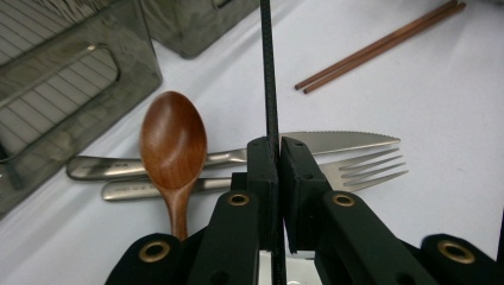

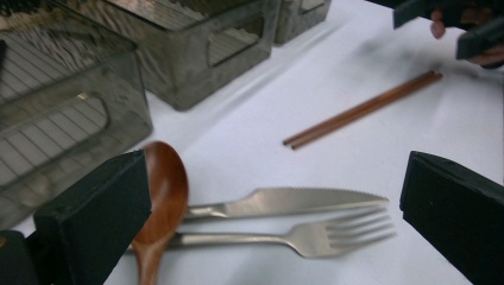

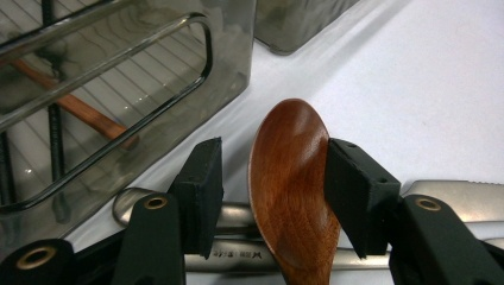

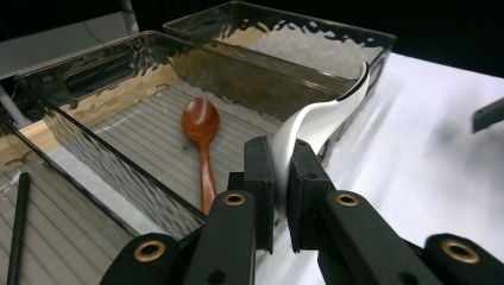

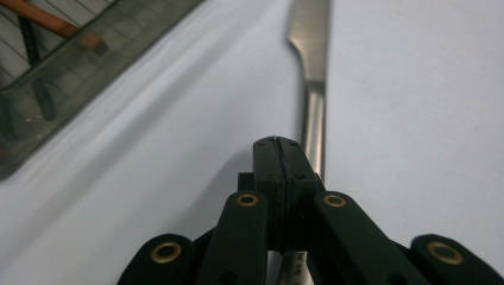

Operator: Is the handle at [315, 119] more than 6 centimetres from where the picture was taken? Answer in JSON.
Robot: {"answer": true}
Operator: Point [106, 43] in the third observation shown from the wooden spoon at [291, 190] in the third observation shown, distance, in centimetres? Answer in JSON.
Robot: {"answer_cm": 7.0}
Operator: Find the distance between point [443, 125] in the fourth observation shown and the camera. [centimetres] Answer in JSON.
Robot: {"answer_cm": 31.2}
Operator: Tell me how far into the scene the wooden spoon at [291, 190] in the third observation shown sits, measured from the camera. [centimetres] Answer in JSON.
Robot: {"answer_cm": 8.8}
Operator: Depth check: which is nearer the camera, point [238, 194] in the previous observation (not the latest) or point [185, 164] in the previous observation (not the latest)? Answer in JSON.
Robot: {"answer": "point [238, 194] in the previous observation (not the latest)"}
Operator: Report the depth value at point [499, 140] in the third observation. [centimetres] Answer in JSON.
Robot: {"answer_cm": 14.6}
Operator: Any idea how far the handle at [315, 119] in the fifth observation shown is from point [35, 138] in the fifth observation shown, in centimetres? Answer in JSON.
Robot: {"answer_cm": 12.3}
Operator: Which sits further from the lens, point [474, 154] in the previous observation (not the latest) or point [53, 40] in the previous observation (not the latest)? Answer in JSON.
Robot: {"answer": "point [53, 40] in the previous observation (not the latest)"}
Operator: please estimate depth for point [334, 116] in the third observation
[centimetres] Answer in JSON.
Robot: {"answer_cm": 14.6}
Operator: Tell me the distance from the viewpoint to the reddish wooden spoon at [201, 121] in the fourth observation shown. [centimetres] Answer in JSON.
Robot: {"answer_cm": 27.5}
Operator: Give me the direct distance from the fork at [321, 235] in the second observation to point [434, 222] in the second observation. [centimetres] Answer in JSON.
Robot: {"answer_cm": 10.5}
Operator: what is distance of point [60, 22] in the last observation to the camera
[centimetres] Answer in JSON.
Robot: {"answer_cm": 12.0}
